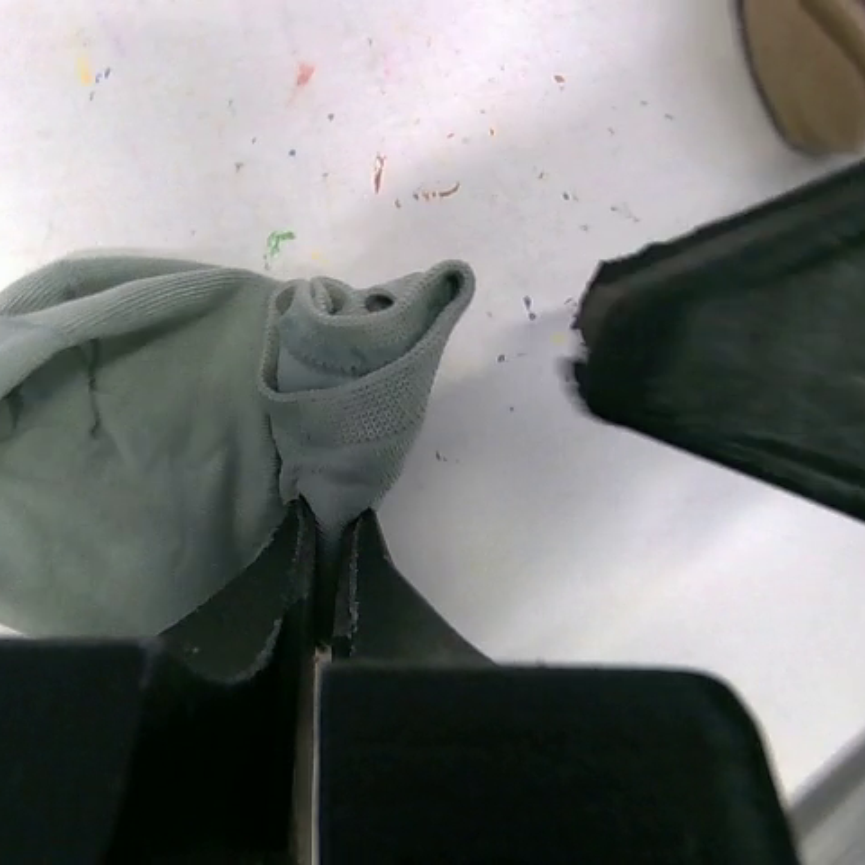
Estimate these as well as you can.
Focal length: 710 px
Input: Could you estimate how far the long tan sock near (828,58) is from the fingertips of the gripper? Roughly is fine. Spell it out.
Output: Nineteen centimetres.
